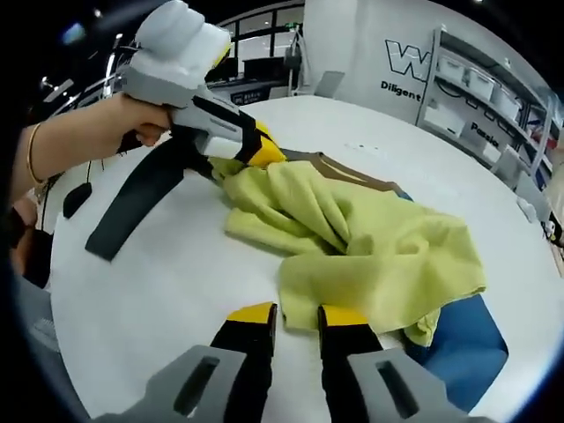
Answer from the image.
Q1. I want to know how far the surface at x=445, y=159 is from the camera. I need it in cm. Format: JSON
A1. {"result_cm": 38.5}

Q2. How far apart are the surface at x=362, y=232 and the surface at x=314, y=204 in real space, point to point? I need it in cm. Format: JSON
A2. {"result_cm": 4.4}

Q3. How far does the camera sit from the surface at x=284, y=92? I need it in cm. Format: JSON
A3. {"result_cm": 197.7}

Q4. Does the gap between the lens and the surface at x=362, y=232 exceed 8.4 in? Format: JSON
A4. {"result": false}

